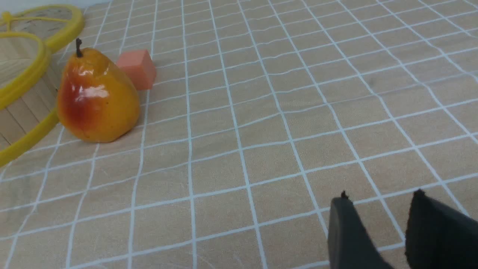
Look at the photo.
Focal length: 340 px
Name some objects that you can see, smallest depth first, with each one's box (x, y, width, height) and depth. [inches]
1. red yellow pear: [57, 38, 83, 105]; 12.7 in
2. yellow rimmed basket: [0, 32, 61, 135]; 14.3 in
3. pink block: [116, 50, 40, 40]; 15.6 in
4. yellow rimmed basket: [0, 4, 85, 49]; 22.3 in

